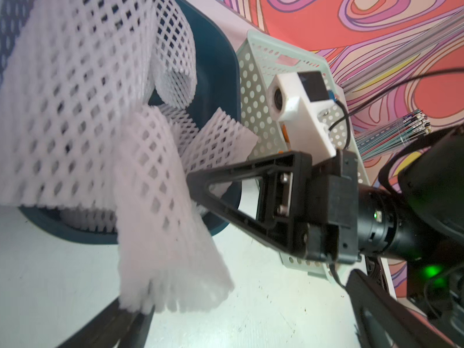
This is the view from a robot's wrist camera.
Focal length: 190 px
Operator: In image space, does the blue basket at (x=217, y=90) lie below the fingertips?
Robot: no
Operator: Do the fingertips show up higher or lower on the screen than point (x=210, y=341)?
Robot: higher
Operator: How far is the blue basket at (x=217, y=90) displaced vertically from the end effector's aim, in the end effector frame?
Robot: 5.9 centimeters up
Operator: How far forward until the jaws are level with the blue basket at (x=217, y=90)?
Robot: 23.2 centimeters
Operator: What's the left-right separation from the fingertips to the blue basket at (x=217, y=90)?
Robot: 5.0 centimeters to the left
